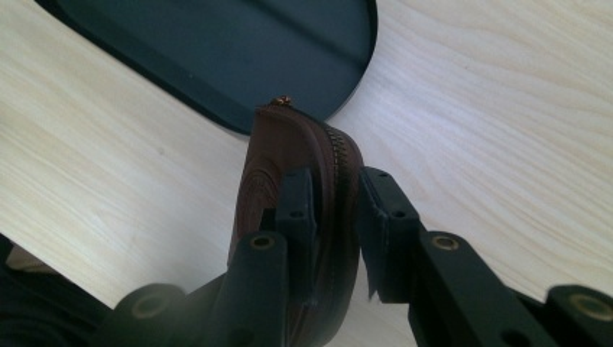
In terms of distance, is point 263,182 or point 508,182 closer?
point 263,182

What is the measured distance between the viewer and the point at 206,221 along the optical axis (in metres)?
0.267

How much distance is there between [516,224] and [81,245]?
0.369 metres

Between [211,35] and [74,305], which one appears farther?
[74,305]

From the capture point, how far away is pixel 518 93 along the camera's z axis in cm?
23.3

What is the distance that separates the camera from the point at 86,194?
0.901 ft

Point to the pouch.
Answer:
[289, 166]

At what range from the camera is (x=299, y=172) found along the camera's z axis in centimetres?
11.1

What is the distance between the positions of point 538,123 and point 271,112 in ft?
0.687

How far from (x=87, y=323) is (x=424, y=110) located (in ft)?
1.263

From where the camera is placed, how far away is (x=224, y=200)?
263mm

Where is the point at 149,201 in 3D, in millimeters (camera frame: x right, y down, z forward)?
(-135, 25, 270)

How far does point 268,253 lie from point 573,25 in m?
0.283

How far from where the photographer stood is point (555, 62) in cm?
22.9

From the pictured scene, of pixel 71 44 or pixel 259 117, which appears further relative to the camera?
pixel 71 44

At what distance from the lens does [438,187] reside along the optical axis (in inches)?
9.69

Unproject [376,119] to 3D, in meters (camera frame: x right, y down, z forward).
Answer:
(0.055, -0.042, 0.245)

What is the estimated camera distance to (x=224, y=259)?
0.269m
